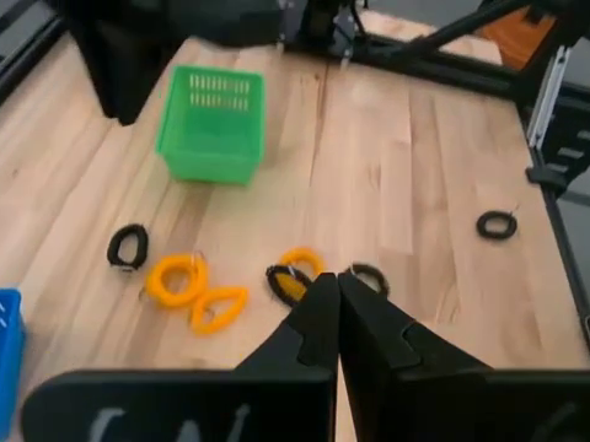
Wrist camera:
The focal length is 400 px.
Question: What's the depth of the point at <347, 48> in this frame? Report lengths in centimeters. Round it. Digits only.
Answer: 65

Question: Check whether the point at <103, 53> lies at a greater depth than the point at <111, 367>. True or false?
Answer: false

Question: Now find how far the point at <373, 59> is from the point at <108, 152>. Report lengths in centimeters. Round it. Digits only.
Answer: 44

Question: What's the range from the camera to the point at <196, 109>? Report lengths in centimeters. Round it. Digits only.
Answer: 54

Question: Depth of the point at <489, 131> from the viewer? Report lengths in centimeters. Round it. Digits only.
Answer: 63

